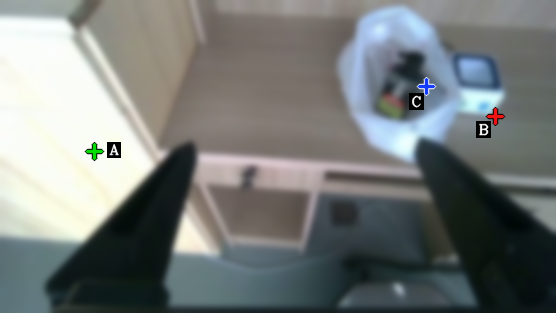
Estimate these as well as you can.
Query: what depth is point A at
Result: 51.7 cm
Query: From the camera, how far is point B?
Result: 57.2 cm
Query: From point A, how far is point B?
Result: 76.3 cm
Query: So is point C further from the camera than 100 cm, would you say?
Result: no
